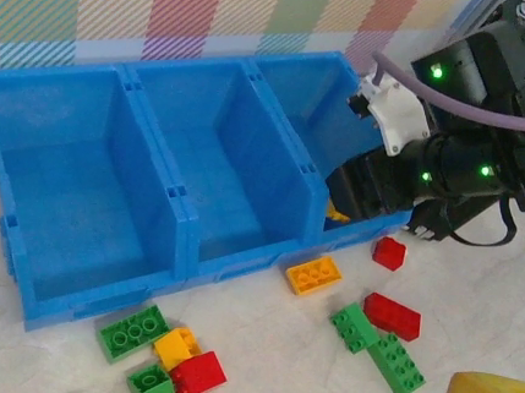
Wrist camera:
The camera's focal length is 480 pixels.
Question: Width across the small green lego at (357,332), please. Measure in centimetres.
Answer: about 3.5 cm

